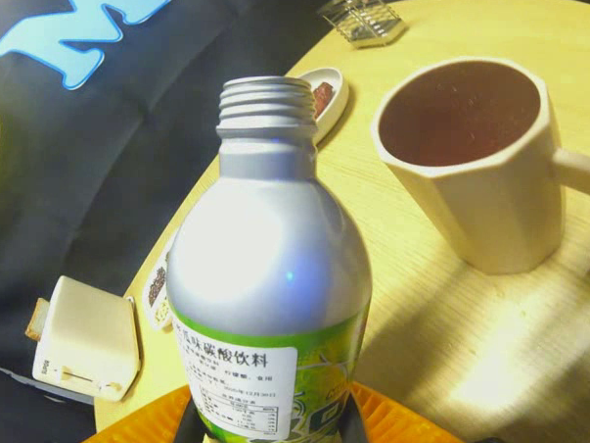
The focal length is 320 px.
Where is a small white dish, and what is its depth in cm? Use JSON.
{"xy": [322, 74], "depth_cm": 40.4}
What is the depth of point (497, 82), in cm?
10.3
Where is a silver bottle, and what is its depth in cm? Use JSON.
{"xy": [269, 273], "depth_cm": 7.4}
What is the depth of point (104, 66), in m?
0.439
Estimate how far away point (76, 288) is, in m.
0.436
